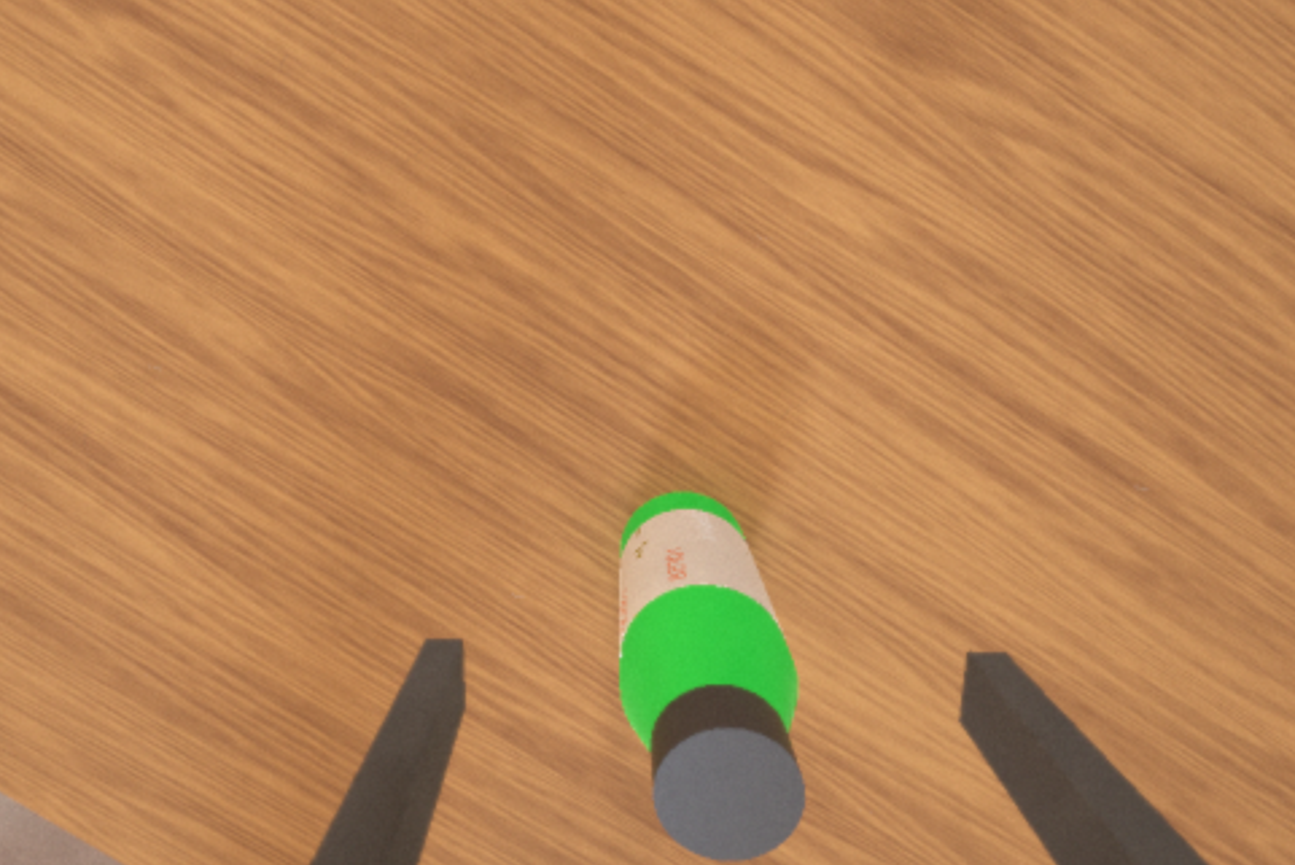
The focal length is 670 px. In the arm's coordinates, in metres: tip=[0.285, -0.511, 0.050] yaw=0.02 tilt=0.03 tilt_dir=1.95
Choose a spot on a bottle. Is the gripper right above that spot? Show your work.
Bottle: at (706, 680)
Spot straight below the gripper: (656, 410)
Gap right in the image ≈ 0.007 m
Gap up in the image ≈ -0.035 m
Image right, in the arm's axes = (cos(yaw), sin(yaw)) = (cos(0.02), sin(0.02)) = (1.000, 0.020)
Image up, in the arm's axes = (-sin(yaw), cos(yaw)) = (-0.020, 1.000)
Move = gap right × image right + gap up × image up = 0.007 × (1.000, 0.020) + (-0.035) × (-0.020, 1.000) = (0.008, -0.035) m
New position = tip + move = (0.285, -0.511) + (0.008, -0.035) = (0.293, -0.546) m
Length of the move = √(0.008² + (-0.035)²) = 0.036 m
Lined up (within 0.02 m)? 0.036 ≥ 0.02, so no
